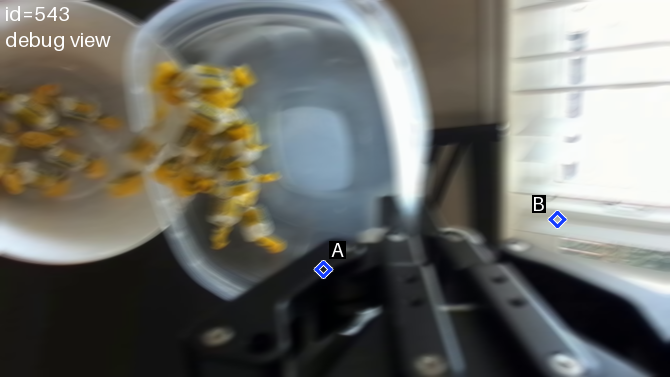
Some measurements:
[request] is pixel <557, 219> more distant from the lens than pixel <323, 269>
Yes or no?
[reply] yes
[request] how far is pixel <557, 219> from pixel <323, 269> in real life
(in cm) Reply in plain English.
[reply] Best guess: 63.4 centimeters.
